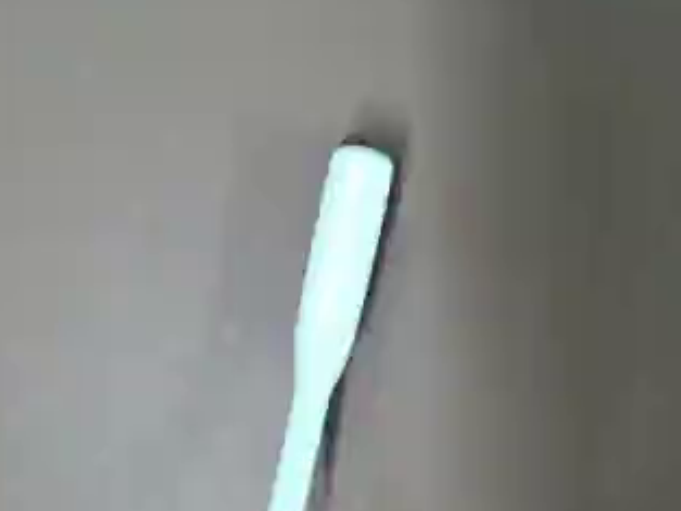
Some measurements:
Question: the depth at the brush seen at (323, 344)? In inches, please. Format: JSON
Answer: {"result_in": 20.9}

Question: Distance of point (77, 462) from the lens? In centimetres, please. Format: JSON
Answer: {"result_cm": 57.8}

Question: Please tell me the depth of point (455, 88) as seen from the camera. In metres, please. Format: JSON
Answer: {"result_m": 0.560}

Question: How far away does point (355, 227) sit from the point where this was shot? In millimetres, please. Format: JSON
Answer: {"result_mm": 527}

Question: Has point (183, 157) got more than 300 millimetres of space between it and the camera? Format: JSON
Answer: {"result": true}

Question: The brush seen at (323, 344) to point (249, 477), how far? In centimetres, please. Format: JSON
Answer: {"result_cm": 12.1}

